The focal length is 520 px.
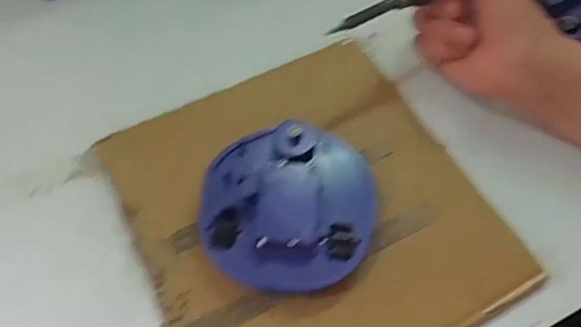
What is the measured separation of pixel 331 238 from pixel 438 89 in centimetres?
14.9

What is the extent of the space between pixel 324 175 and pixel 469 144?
0.12m

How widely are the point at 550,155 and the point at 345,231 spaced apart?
16.3 centimetres

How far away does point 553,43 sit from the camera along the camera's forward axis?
325 mm

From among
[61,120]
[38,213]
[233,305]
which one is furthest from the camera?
[61,120]

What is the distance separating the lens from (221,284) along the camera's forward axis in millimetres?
303

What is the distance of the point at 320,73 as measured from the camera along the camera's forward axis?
379mm

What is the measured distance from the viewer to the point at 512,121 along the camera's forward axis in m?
0.36

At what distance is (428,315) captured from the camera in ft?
0.99

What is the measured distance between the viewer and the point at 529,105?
34.9cm

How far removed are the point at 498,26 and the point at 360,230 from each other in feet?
0.54

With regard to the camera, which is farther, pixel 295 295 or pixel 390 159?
pixel 390 159

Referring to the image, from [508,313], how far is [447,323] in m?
0.04

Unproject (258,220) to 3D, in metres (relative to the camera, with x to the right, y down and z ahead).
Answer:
(-0.020, 0.035, 0.313)

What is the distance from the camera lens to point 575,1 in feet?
1.41

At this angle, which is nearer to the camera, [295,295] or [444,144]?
[295,295]

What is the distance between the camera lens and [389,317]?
0.30m

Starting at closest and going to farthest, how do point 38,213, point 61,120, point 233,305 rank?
point 233,305
point 38,213
point 61,120

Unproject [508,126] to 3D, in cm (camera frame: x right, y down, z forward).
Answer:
(15.4, -2.6, 36.3)

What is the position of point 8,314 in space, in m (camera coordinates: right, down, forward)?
(-0.174, 0.093, 0.319)

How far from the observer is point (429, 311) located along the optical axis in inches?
11.95

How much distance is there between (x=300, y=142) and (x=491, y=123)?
0.14m

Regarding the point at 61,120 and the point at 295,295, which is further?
the point at 61,120
